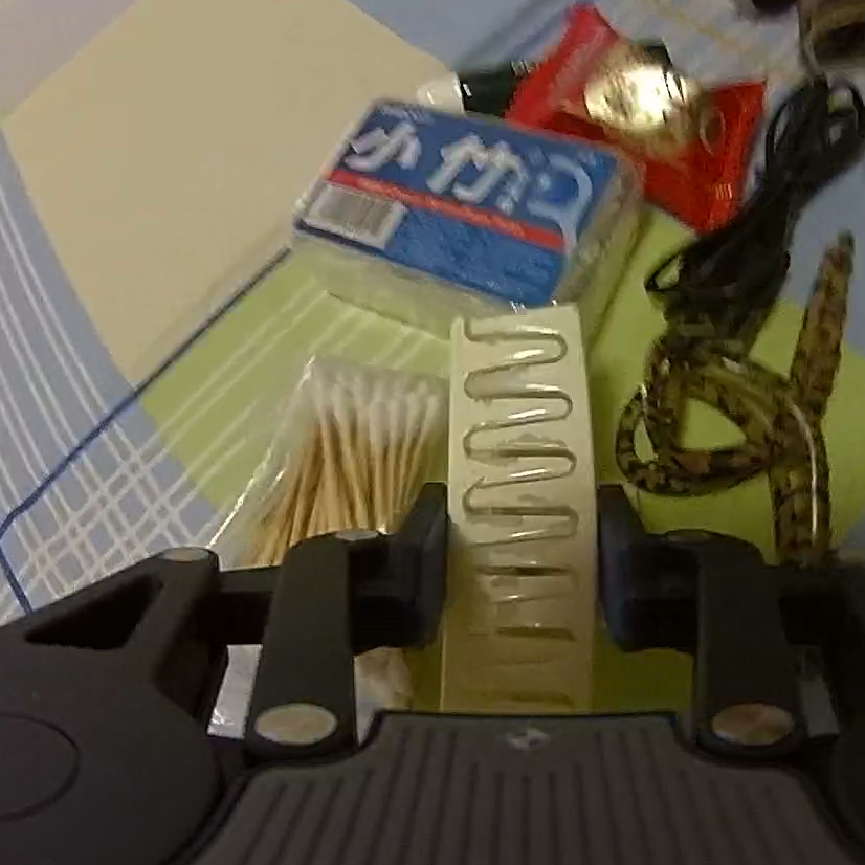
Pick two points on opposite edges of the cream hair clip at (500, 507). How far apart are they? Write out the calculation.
Actual size: about 2.7 cm
Edge pixels: (448, 506), (596, 511)
Size in the image = sqrt((596 - 448)^2 + (511 - 506)^2) = 148 px
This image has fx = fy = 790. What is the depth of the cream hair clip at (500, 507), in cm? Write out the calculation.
Distance from the camera = focal length * actual size / size in the image = 790 * 2.7 / 148 = 14.4 cm
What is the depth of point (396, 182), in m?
0.20
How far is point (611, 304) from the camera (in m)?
0.21
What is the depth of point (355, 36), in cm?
26.6
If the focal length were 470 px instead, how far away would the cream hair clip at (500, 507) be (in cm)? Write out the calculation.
Distance from the camera = focal length * actual size / size in the image = 470 * 2.7 / 148 = 8.6 cm
